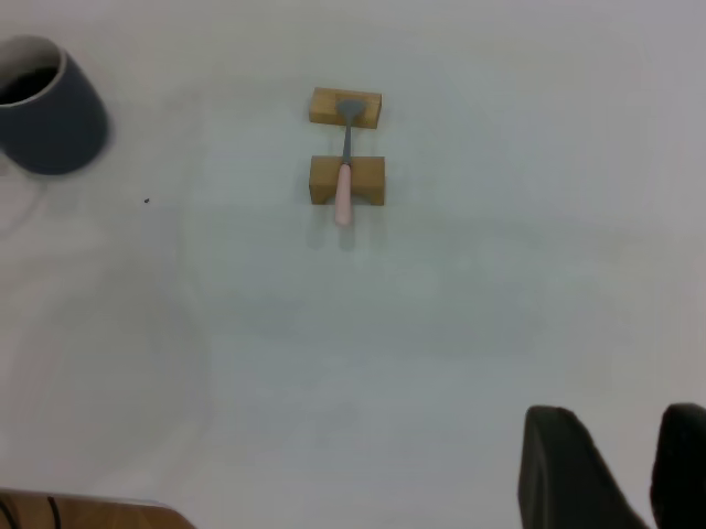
Looking through the camera, the cup near <50, 105> is about 50.2 centimetres away.
A straight line from the spot at <543, 488> to the cup near <50, 105> would be 50.0 centimetres long.
Straight-line distance, the spoon near <343, 175> to the spot at <102, 146>: 21.5 centimetres.
From the viewpoint of this photo, the spoon near <343, 175> is 52.6 centimetres away.
The nearer to the camera, of the spot at <102, 146> and the spot at <543, 488>, is the spot at <543, 488>.
The actual distance between the spot at <517, 472> and the spot at <282, 490> is close to 15.7 centimetres.
